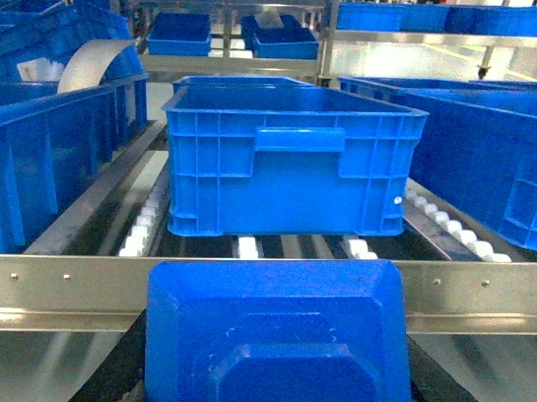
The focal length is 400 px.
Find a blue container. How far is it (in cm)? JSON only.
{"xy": [268, 353], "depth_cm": 6.1}
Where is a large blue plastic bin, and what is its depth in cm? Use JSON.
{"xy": [1, 156], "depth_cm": 41.5}
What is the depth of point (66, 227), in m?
0.509
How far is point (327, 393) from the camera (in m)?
0.061
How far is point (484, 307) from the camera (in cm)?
47.0
